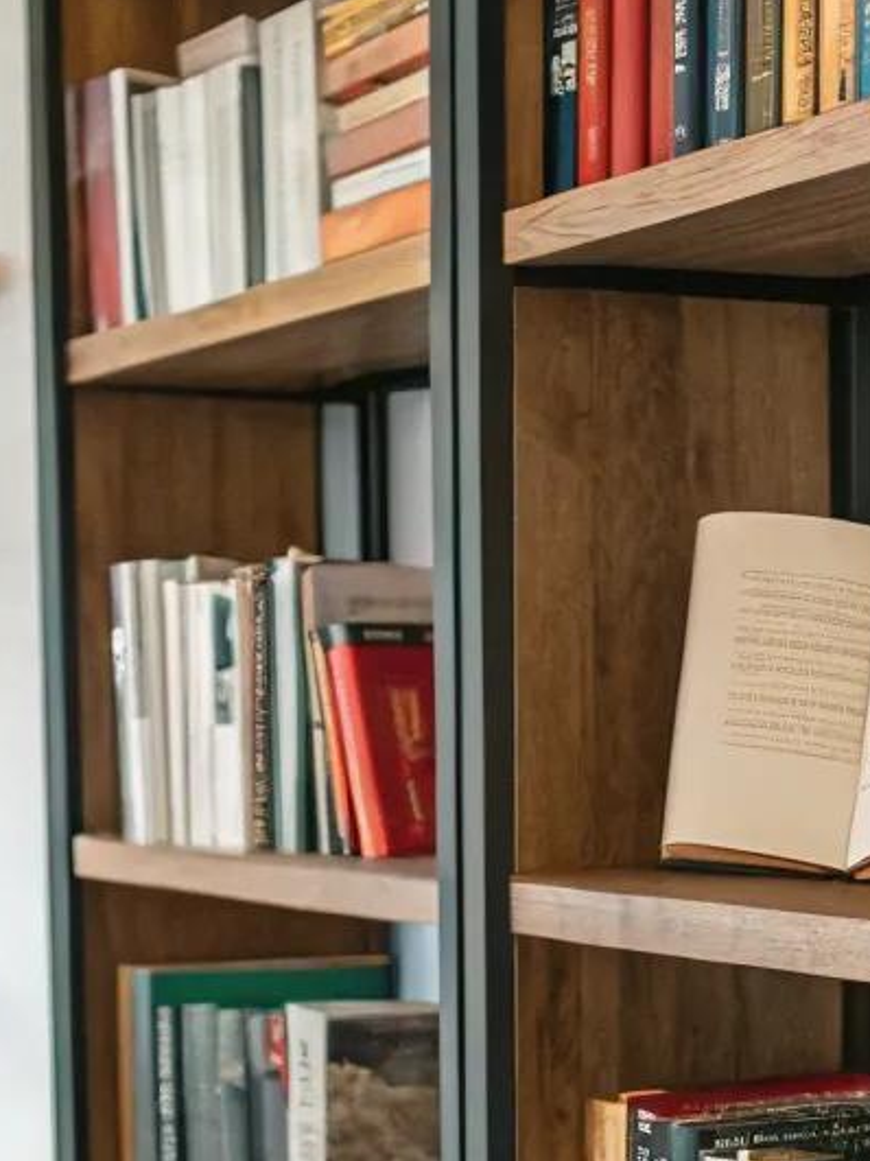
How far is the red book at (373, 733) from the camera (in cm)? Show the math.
Endpoints: (379, 631), (383, 861)
Physical size ~ 16.4 cm
Size in the image = sqrt((383 - 379)**2 + (861 - 631)**2) = 230 px
Focal length ~ 2640 px
Depth = focal length * physical size / size in the image = 2640 * 16.4 / 230 = 188.2 cm
